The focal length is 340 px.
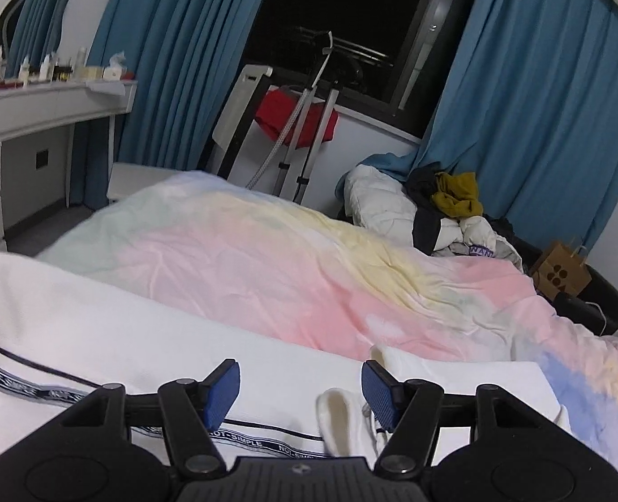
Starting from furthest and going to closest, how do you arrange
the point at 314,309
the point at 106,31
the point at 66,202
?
the point at 66,202 > the point at 106,31 > the point at 314,309

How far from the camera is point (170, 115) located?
64.41 inches

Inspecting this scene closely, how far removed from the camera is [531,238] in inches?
68.18

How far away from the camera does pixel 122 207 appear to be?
0.556 meters

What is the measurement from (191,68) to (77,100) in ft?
2.153

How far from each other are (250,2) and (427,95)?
1095 mm

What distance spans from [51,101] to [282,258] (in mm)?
1191

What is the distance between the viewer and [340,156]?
1.757 m

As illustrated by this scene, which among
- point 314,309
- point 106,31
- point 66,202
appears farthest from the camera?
point 66,202

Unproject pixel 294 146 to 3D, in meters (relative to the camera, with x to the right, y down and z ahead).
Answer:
(-0.069, -0.521, 1.620)

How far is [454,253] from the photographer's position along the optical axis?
1.289 meters

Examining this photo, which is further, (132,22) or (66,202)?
(66,202)

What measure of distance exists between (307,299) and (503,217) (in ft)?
5.441

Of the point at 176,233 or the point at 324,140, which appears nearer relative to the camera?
the point at 176,233

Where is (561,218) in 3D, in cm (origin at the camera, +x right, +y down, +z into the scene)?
(154.8, -24.3, 162.9)

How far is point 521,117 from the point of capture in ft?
4.844

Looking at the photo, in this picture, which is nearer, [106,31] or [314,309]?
[314,309]

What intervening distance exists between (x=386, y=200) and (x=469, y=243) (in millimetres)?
387

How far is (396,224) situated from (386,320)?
809 mm

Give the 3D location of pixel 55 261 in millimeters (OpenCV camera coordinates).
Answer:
(-381, 5, 398)

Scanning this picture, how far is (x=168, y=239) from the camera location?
0.520 meters

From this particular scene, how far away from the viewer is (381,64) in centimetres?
165.4

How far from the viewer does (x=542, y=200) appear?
5.328ft
